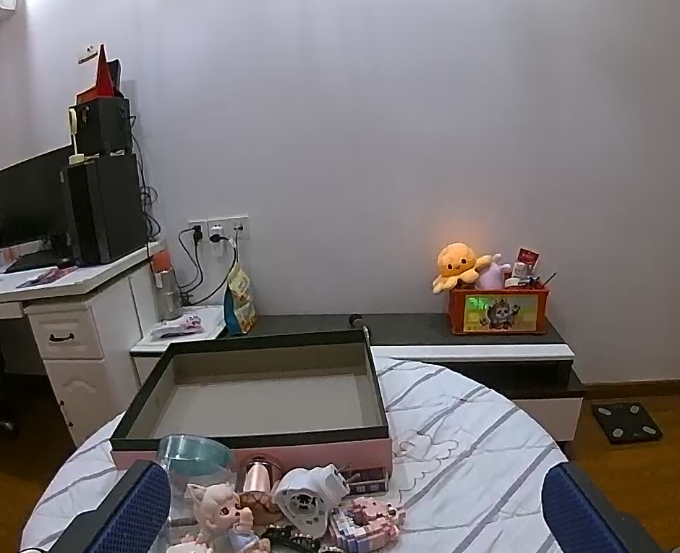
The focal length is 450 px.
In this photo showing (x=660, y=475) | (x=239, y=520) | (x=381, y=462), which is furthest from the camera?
(x=660, y=475)

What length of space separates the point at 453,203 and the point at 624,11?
3.587 feet

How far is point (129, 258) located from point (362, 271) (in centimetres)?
84.1

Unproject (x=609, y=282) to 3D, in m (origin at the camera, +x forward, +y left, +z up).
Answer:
(1.526, -1.052, 0.007)

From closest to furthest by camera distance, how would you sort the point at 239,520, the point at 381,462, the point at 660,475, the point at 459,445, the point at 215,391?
the point at 239,520, the point at 381,462, the point at 459,445, the point at 215,391, the point at 660,475

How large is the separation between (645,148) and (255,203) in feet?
4.946

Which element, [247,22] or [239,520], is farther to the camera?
[247,22]

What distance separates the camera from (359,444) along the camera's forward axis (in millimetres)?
385

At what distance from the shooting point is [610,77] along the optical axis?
1.325 metres

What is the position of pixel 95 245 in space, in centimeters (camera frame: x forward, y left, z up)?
(137.4, 83.6, 13.0)

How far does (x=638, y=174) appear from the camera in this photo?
1.403m

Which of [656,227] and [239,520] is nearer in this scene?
[239,520]

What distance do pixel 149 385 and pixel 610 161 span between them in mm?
1638

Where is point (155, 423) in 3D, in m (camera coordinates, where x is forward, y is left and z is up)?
(0.487, 0.226, -0.171)

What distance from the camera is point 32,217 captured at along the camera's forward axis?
5.104 feet

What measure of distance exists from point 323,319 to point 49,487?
1289 millimetres

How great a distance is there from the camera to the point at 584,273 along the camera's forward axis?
1535 millimetres

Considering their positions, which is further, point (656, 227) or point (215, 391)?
point (656, 227)

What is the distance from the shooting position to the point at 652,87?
51.25 inches

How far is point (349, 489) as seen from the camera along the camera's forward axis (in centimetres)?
34.0

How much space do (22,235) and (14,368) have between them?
934 millimetres

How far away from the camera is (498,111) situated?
1427mm

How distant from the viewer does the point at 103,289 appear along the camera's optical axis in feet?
4.227
